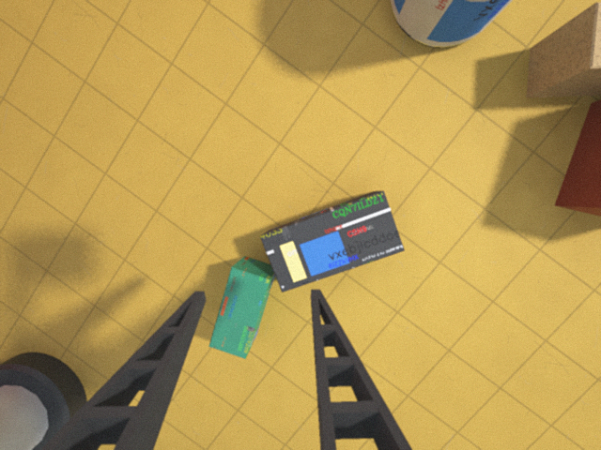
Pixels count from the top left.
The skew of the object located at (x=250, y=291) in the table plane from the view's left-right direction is 73 degrees.
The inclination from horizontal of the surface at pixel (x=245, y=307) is 0 degrees.
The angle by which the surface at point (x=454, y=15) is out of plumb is 0 degrees.
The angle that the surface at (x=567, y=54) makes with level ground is 90 degrees.
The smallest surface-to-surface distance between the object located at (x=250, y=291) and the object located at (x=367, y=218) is 0.4 centimeters.
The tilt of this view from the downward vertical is 8 degrees.
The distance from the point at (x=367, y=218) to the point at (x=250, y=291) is 9.1 centimeters.
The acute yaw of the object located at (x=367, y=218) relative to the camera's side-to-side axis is 21 degrees.
